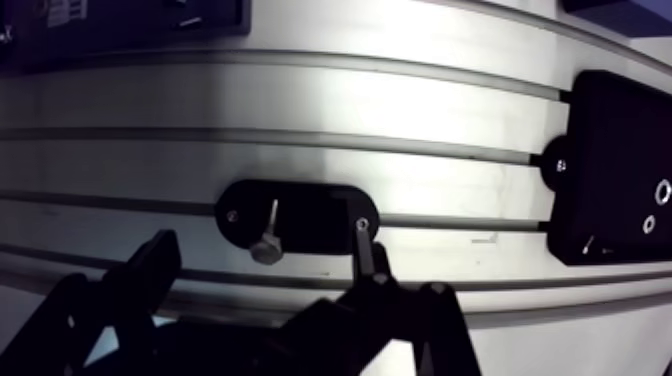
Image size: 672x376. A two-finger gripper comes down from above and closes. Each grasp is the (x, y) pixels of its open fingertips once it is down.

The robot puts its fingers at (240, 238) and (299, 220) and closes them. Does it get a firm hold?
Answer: Yes

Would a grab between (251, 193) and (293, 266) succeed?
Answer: Yes

